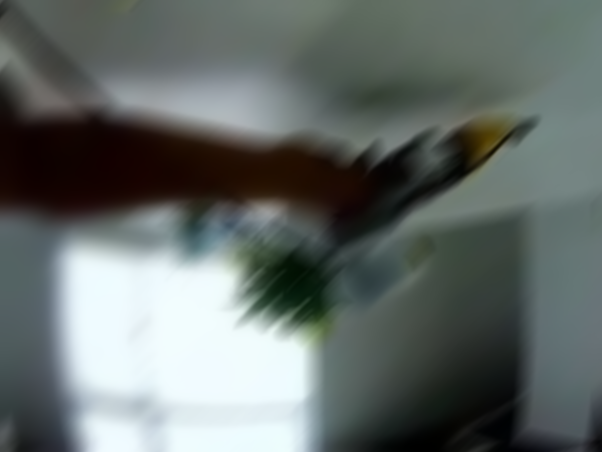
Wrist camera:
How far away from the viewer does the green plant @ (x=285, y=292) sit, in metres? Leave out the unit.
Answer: 0.941
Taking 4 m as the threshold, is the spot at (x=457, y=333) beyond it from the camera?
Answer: No.
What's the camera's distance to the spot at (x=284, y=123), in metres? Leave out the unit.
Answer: 0.361
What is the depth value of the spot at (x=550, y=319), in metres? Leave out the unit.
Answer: 2.187
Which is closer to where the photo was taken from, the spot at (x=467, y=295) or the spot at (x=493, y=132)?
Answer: spot at (x=493, y=132)
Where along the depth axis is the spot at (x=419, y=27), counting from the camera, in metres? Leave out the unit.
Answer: 0.184
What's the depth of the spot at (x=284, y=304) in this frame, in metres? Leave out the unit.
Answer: 0.968
